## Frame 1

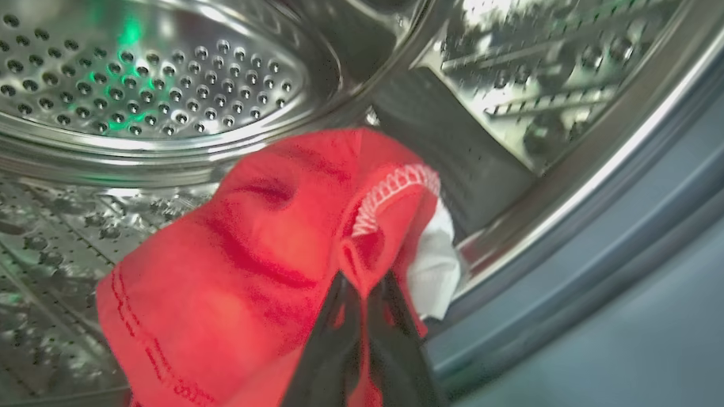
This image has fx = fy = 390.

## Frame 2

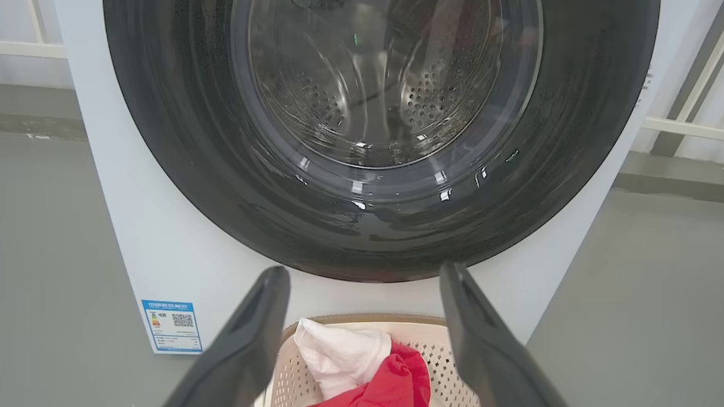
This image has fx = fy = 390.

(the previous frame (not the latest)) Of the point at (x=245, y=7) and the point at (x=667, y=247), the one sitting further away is the point at (x=245, y=7).
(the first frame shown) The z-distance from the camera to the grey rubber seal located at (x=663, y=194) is 120 mm.
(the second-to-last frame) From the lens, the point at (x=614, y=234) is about 126 mm away.
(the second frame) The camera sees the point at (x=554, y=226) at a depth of 475 mm.
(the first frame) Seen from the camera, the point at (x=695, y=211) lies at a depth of 113 mm.
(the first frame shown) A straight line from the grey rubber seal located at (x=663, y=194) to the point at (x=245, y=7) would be 328 mm long.
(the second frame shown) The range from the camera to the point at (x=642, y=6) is 337 mm.
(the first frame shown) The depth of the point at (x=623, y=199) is 131 mm.
